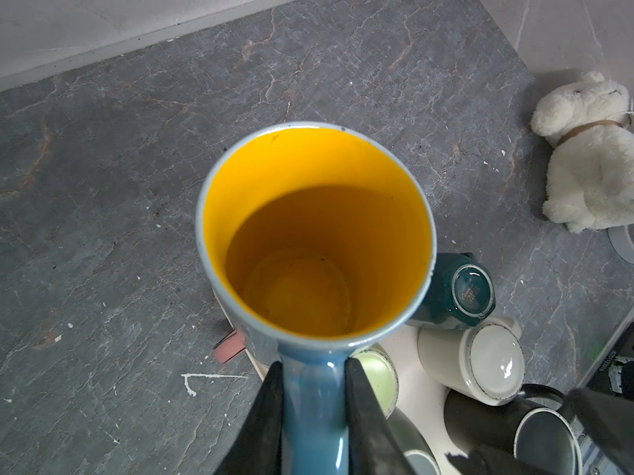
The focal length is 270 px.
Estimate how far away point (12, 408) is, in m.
0.25
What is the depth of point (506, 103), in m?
0.49
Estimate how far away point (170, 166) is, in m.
0.33
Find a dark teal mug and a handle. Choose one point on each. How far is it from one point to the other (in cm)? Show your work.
Dark teal mug: at (460, 301), depth ≈ 25.0 cm
Handle: at (315, 426), depth ≈ 6.7 cm
Offset across the image ≈ 13.7 cm
Depth offset = 25.0 - 6.7 = 18.3 cm
Distance = √(offset across the image² + depth offset²) = √(13.7² + 18.3²) = 22.9 cm
